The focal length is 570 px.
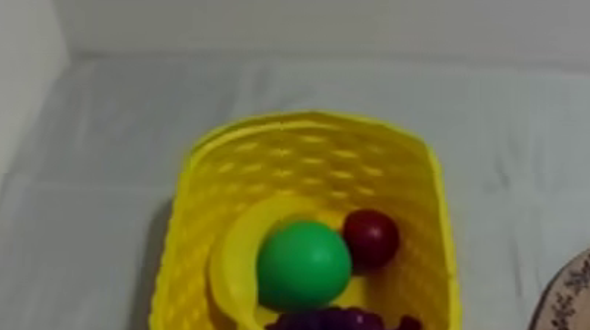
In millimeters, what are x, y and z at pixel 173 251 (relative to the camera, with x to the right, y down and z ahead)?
(-80, 57, 365)

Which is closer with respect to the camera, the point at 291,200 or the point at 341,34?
the point at 291,200

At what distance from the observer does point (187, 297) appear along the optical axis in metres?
0.369

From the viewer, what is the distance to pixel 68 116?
594 mm

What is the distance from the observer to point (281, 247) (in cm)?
41.1

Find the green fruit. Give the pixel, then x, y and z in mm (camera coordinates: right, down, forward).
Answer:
[303, 264], at (6, 71, 402)

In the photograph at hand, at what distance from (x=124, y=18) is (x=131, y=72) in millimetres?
72

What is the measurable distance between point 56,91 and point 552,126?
56.6 centimetres

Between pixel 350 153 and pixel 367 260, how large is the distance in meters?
0.087

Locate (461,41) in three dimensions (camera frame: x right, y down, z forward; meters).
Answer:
(0.197, -0.146, 0.642)

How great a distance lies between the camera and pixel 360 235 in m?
0.437

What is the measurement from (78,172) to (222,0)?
255 mm

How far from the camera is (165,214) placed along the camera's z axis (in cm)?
50.1

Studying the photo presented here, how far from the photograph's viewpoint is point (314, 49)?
66.9 cm

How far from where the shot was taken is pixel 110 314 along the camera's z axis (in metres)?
0.430

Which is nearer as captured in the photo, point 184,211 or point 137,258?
point 184,211

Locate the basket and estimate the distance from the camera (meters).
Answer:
[310, 129], 0.449 meters

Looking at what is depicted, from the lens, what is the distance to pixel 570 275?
0.435m
